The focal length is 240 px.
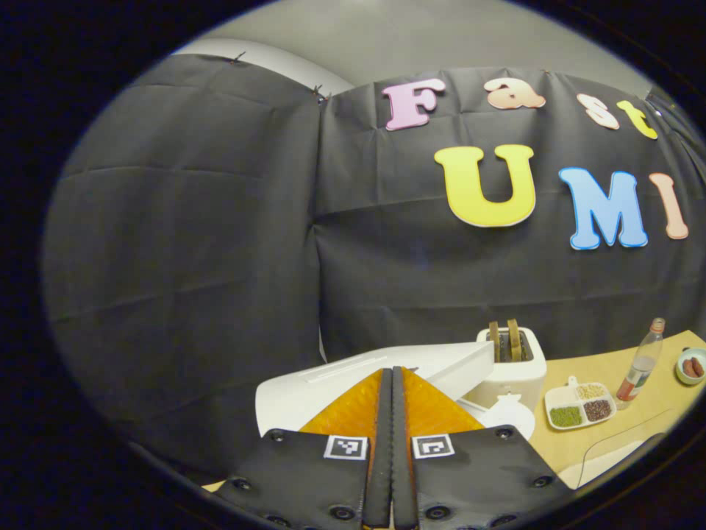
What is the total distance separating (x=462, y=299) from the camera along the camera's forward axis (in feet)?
2.224

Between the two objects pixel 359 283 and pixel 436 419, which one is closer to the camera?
pixel 436 419

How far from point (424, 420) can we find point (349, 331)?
0.861m

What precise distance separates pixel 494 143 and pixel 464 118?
18.0cm

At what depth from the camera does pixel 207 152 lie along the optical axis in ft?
1.953

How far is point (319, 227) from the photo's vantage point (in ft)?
3.211

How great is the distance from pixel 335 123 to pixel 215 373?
4.293 feet

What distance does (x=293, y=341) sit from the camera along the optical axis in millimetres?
862

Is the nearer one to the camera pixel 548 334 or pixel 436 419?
pixel 436 419

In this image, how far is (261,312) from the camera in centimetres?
77.4

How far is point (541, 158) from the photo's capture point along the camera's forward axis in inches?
19.96

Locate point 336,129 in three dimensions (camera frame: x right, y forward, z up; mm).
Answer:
(-109, 977, 749)

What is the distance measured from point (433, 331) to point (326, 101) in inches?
56.31

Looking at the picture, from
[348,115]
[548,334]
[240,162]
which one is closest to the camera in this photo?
[548,334]

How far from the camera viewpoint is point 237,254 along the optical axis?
723mm

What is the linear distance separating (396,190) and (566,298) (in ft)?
2.364

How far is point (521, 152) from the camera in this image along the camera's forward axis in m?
0.541

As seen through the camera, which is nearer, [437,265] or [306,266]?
[437,265]

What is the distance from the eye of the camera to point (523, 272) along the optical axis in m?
0.573

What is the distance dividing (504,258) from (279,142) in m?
0.996

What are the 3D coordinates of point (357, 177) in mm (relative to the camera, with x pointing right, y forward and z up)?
(7, 891, 400)

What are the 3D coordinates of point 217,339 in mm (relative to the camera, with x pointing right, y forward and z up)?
(-447, 631, -264)

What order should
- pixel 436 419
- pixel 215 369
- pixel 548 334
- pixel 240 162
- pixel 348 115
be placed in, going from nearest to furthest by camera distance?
pixel 436 419 → pixel 548 334 → pixel 215 369 → pixel 240 162 → pixel 348 115
